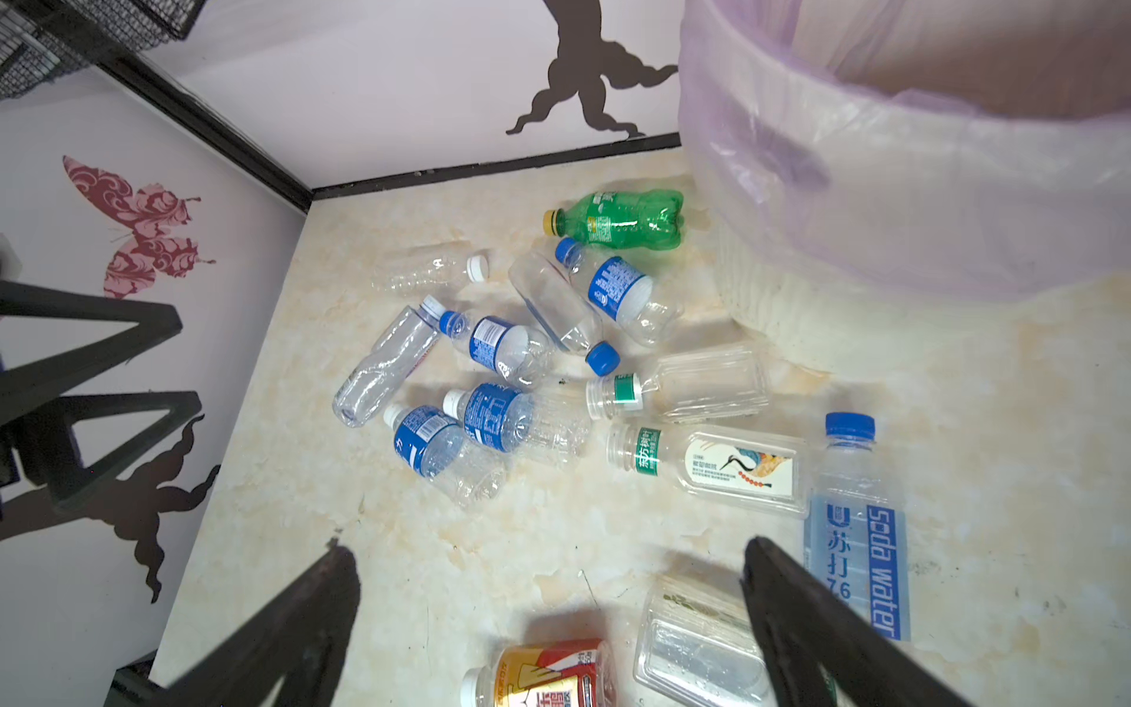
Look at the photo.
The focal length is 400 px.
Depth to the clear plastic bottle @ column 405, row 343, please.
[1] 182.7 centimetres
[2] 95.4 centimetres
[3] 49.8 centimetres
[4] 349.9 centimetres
3
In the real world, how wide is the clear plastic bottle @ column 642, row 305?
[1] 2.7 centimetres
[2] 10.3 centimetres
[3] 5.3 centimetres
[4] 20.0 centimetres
3
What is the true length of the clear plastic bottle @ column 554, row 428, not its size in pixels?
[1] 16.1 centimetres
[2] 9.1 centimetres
1
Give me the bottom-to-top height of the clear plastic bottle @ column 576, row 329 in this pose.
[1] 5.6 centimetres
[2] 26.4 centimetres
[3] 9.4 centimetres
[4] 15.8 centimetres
1
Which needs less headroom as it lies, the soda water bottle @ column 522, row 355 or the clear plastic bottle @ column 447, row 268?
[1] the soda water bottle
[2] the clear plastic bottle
2
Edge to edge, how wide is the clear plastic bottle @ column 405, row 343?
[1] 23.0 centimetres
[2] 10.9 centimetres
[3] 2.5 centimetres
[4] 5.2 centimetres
4
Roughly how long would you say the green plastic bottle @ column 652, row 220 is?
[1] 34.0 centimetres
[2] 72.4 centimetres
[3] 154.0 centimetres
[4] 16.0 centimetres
4
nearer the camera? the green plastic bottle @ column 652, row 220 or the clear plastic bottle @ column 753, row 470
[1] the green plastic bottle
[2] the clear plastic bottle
2
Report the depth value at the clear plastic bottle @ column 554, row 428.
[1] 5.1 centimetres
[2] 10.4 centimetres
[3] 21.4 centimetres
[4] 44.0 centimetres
4
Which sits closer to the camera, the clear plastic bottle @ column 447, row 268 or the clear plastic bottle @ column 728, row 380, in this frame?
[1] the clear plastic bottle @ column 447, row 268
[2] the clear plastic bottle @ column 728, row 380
2
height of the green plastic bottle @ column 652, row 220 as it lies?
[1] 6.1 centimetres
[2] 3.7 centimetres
1
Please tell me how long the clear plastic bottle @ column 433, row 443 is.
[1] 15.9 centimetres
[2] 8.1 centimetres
1
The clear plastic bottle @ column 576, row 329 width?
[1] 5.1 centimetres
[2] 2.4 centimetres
1
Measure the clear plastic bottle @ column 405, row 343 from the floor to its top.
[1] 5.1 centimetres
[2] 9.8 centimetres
1
